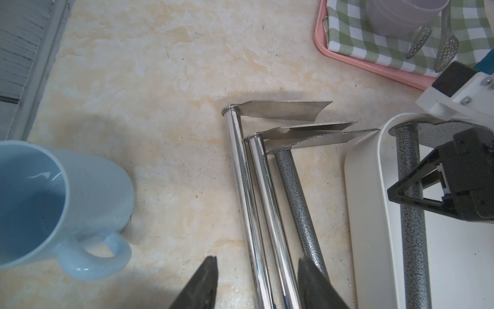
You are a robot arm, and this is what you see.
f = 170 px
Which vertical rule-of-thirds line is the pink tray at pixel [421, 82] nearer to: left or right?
right

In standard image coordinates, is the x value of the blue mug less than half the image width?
yes

